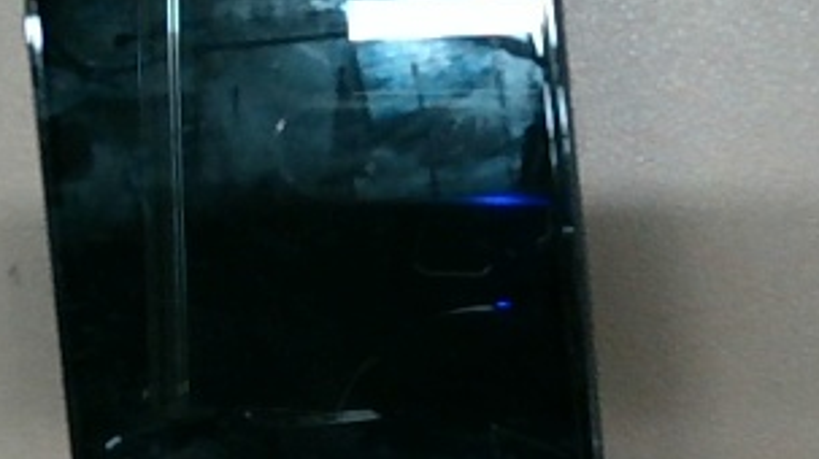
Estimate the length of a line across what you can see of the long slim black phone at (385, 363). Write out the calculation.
Actual size ≈ 6.5 cm
Edge pixels: (68, 394), (587, 344)
Size in pixels = √((587 − 68)² + (394 − 344)²) = 521 px
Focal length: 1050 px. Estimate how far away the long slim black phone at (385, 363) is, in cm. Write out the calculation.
Distance from the camera = focal length × actual size / size in pixels = 1050 × 6.5 / 521 = 13.1 cm
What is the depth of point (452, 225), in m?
0.124
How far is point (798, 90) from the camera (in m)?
0.138
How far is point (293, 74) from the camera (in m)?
0.126
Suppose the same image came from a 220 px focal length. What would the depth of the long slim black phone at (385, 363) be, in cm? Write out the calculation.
Distance from the camera = focal length × actual size / size in pixels = 220 × 6.5 / 521 = 2.7 cm
